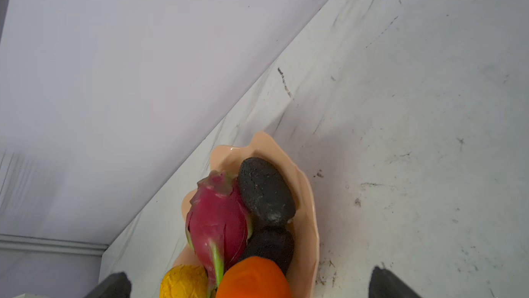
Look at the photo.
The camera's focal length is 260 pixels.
Measured end to end, the blackish bumpy oval fruit at pixel (267, 197) is approximately 8.5 cm.
The blackish bumpy oval fruit at pixel (267, 197) is roughly 5.3 cm across.
